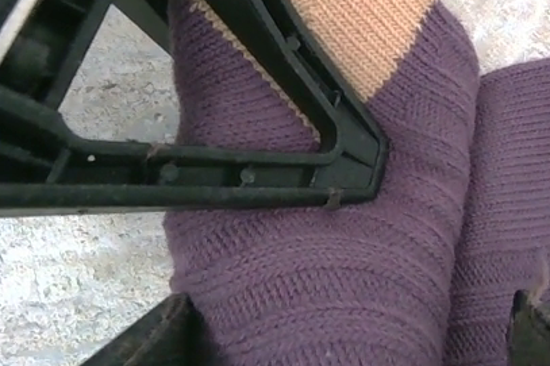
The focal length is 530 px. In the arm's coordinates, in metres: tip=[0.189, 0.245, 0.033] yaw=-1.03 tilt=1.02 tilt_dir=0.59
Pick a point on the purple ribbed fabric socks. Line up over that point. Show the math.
Purple ribbed fabric socks: at (323, 250)
Where the gripper would land: (352, 322)
Offset right in the image ≈ -0.004 m
Offset up in the image ≈ 0.009 m
Image right, in the arm's axes = (cos(yaw), sin(yaw)) = (cos(-1.03), sin(-1.03)) = (0.515, -0.857)
Image up, in the arm's axes = (-sin(yaw), cos(yaw)) = (0.857, 0.515)
Move = offset right * image right + offset up * image up = -0.004 * (0.515, -0.857) + 0.009 * (0.857, 0.515) = (0.006, 0.008) m
Goal = tip + move = (0.189, 0.245) + (0.006, 0.008) = (0.195, 0.253) m
Distance to move = sqrt(0.006^2 + 0.008^2) = 0.010 m
Lined up already (within 0.02 m)? 0.010 < 0.02, so yes
